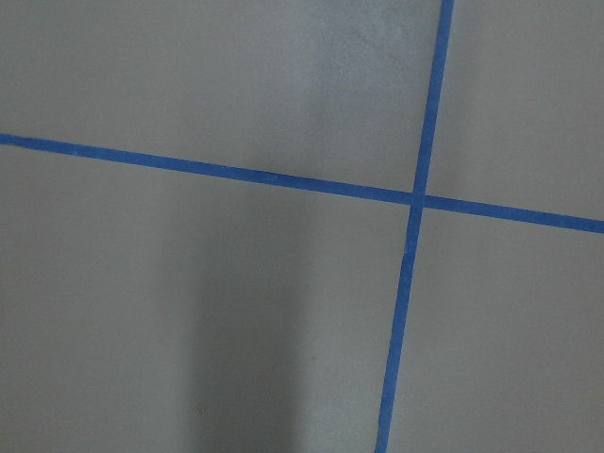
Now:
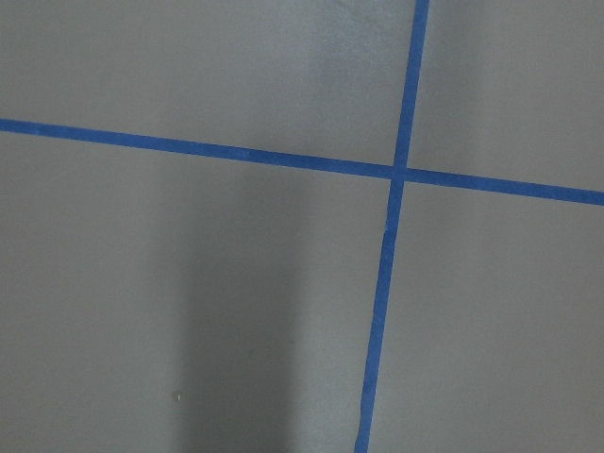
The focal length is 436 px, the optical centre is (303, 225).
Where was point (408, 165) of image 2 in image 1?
[426, 192]
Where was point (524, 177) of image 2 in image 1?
[535, 206]
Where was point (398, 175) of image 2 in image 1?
[417, 201]
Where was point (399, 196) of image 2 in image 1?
[418, 222]
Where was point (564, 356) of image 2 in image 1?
[572, 376]
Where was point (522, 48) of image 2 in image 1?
[534, 86]
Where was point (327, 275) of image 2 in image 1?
[349, 294]
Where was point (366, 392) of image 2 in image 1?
[384, 407]
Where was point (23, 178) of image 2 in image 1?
[60, 197]
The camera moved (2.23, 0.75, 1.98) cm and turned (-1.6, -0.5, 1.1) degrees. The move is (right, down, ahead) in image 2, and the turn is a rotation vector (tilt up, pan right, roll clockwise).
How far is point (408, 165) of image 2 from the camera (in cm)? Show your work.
Match in image 1: (426, 192)
Lens distortion: small
With the camera's turn undone = (426, 192) rotated by (1.6, 0.5, -1.1) degrees = (430, 177)
Shift in x = 430 - 408 = 22 px
Pixels from centre = 430 - 303 = 127 px
Depth = (focal length * move right - pixels from centre * move ahead) / shift = (436 * 2.23 - 127 * 1.98) / 22 = (972.28 - 251.46) / 22 = 720.82 / 22 = 32.8 cm
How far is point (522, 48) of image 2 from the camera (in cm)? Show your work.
Match in image 1: (534, 86)
Lens distortion: small
With the camera's turn undone = (534, 86) rotated by (1.6, 0.5, -1.1) degrees = (538, 67)
Shift in y = 67 - 48 = 19 px
Pixels from centre = 67 - 225 = -158 px
Depth = (focal length * move down - pixels from centre * move ahead) / shift = (436 * 0.75 - (-158) * 1.98) / 19 = (327 - (-312.84)) / 19 = 639.84 / 19 = 33.7 cm
